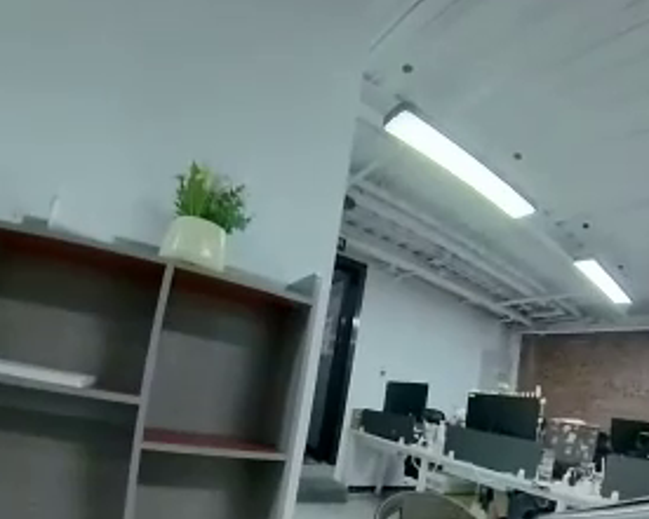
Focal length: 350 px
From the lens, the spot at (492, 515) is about 211 cm away.
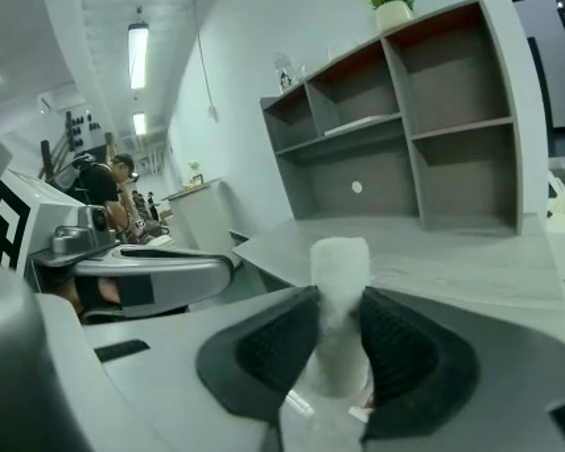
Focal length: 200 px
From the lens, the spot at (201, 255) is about 15 cm away.
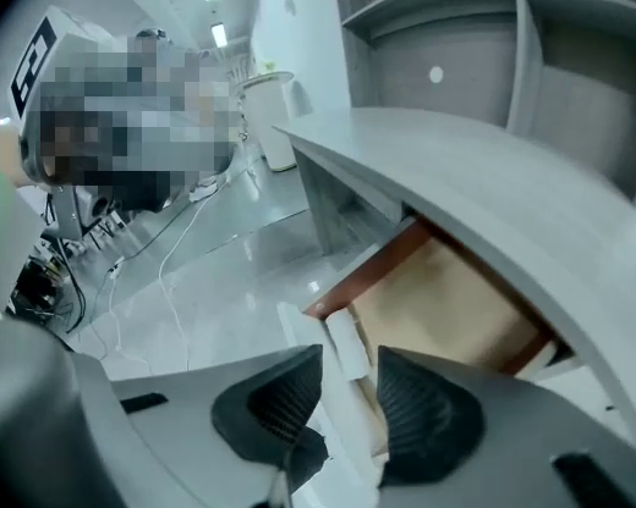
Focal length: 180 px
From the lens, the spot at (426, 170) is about 12 cm away.
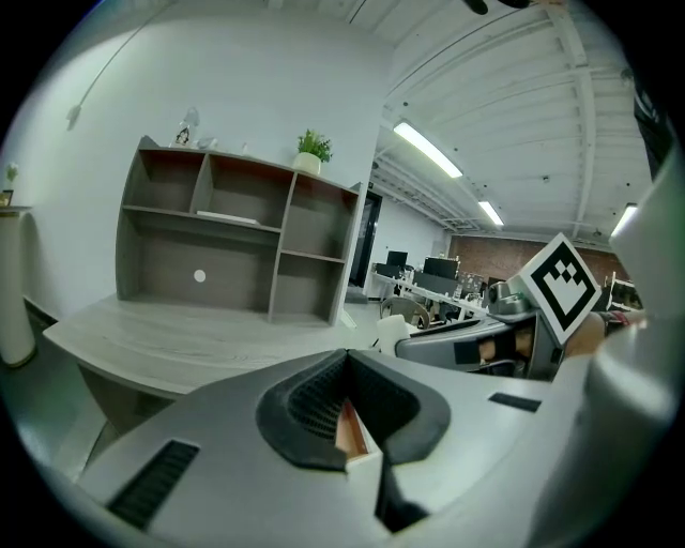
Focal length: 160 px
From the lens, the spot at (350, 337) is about 58 cm away.
